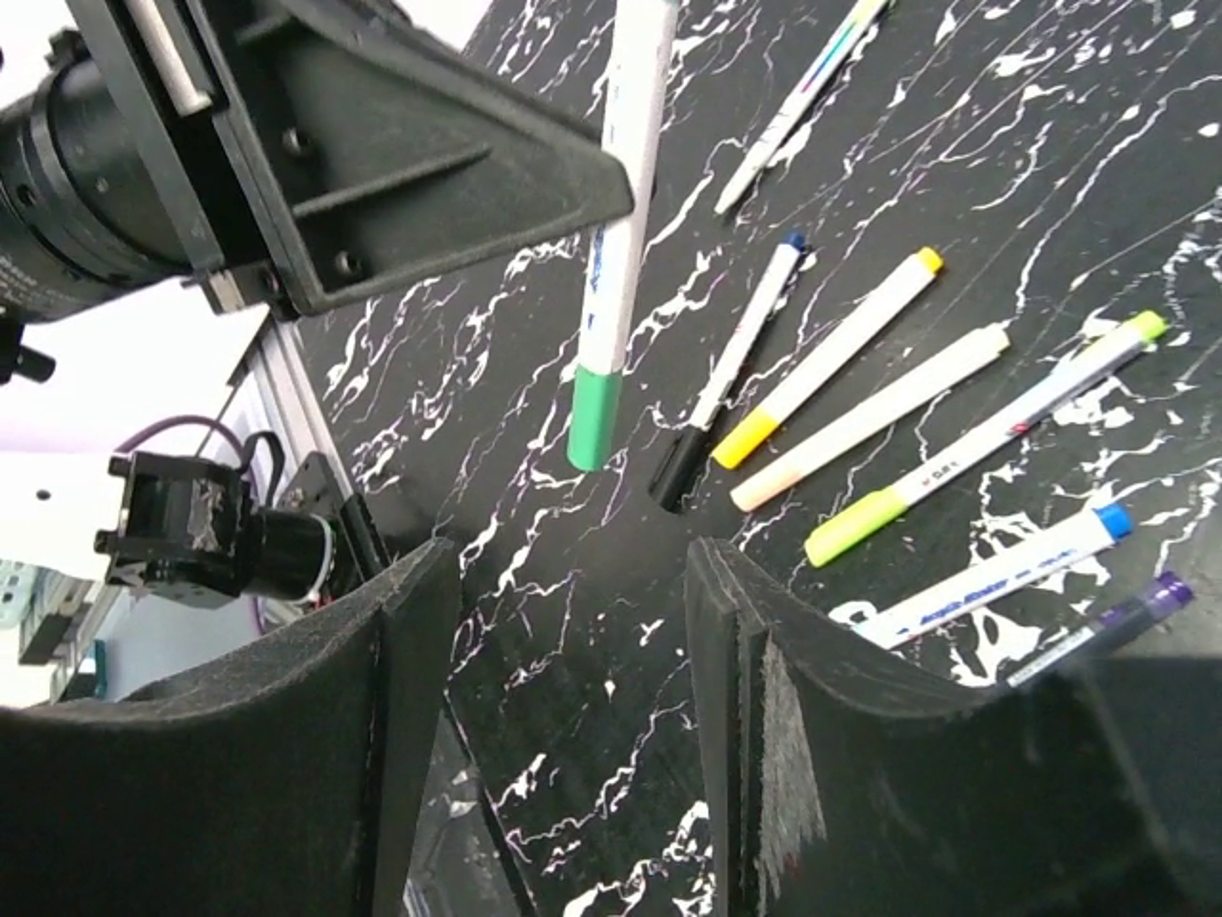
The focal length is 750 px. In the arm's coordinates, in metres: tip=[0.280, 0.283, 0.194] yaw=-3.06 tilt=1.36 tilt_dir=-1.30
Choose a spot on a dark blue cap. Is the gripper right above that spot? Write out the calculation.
Dark blue cap: at (1114, 516)
Spot straight below the gripper: (897, 654)
Offset right in the image ≈ 0.078 m
Offset up in the image ≈ 0.033 m
Image right, in the arm's axes = (cos(yaw), sin(yaw)) = (cos(-3.06), sin(-3.06)) = (-0.997, -0.082)
Image up, in the arm's axes = (-sin(yaw), cos(yaw)) = (0.082, -0.997)
Move = offset right × image right + offset up × image up = 0.078 × (-0.997, -0.082) + 0.033 × (0.082, -0.997) = (-0.075, -0.039) m
New position = tip + move = (0.280, 0.283) + (-0.075, -0.039) = (0.205, 0.244) m
Length of the move = √((-0.075)² + (-0.039)²) = 0.085 m
Lined up (within 0.02 m)? 0.085 ≥ 0.02, so no
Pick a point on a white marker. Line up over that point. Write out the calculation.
White marker: at (982, 344)
Spot straight below the gripper: (897, 654)
Offset right in the image ≈ 0.054 m
Offset up in the image ≈ 0.104 m
Image right, in the arm's axes = (cos(yaw), sin(yaw)) = (cos(-3.06), sin(-3.06)) = (-0.997, -0.082)
Image up, in the arm's axes = (-sin(yaw), cos(yaw)) = (0.082, -0.997)
Move = offset right × image right + offset up × image up = 0.054 × (-0.997, -0.082) + 0.104 × (0.082, -0.997) = (-0.045, -0.108) m
New position = tip + move = (0.280, 0.283) + (-0.045, -0.108) = (0.235, 0.175) m
Length of the move = √((-0.045)² + (-0.108)²) = 0.117 m
Lined up already (within 0.02 m)? 0.117 ≥ 0.02, so no
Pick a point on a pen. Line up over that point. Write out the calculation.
Pen: at (881, 507)
Spot straight below the gripper: (897, 654)
Offset right in the image ≈ 0.006 m (as if seen from straight overhead; perspective puts the point's pixel left of the landing spot)
Offset up in the image ≈ 0.053 m
Image right, in the arm's axes = (cos(yaw), sin(yaw)) = (cos(-3.06), sin(-3.06)) = (-0.997, -0.082)
Image up, in the arm's axes = (-sin(yaw), cos(yaw)) = (0.082, -0.997)
Move = offset right × image right + offset up × image up = 0.006 × (-0.997, -0.082) + 0.053 × (0.082, -0.997) = (-0.002, -0.053) m
New position = tip + move = (0.280, 0.283) + (-0.002, -0.053) = (0.278, 0.230) m
Length of the move = √((-0.002)² + (-0.053)²) = 0.053 m
Lined up already (within 0.02 m)? 0.053 ≥ 0.02, so no
